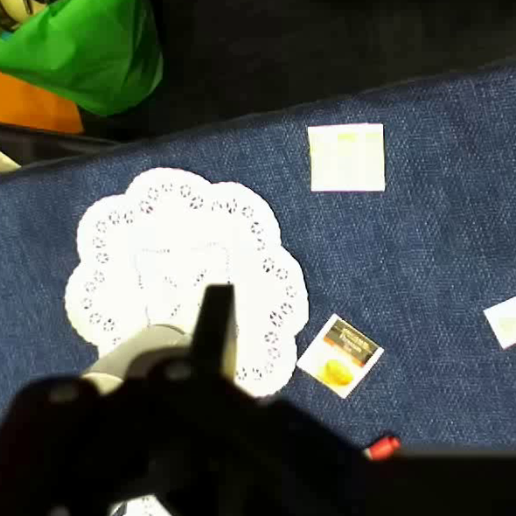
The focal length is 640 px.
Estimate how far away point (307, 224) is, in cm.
57.9
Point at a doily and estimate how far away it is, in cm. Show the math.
Location: (174, 236)
Edge pixels: (78, 244), (307, 306)
Span in pixels = sqrt((307 - 78)^2 + (306 - 244)^2) = 237 px
Physical span: about 23.0 cm
Distance from the camera = focal length * physical span / span in pixels = 640 * 23.0 / 237 = 62.1 cm
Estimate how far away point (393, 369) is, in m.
0.596
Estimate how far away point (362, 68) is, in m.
1.298
